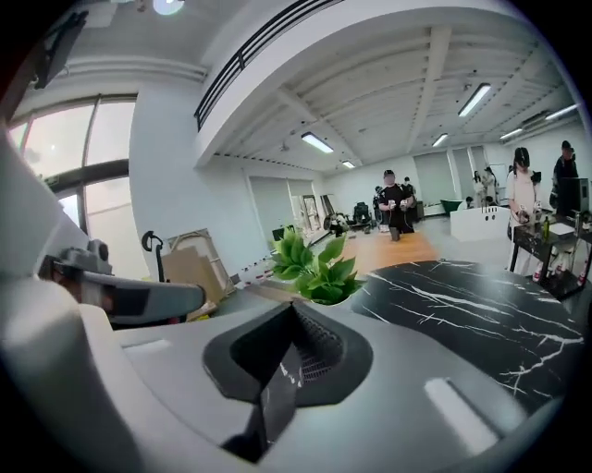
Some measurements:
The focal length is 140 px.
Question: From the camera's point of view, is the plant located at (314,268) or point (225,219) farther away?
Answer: point (225,219)

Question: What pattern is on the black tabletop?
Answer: White marble-like veins

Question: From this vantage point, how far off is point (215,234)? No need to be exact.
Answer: about 2.4 m

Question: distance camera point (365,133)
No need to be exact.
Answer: about 2.8 m

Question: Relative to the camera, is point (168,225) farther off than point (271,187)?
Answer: no

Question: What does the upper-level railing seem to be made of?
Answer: The railing seems to be made of dark painted metal.

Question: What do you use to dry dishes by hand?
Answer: A dish towel

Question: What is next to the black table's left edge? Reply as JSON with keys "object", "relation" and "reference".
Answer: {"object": "green leafy plant", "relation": "next to", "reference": "black table"}

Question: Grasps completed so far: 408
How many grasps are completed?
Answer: 408 grasps

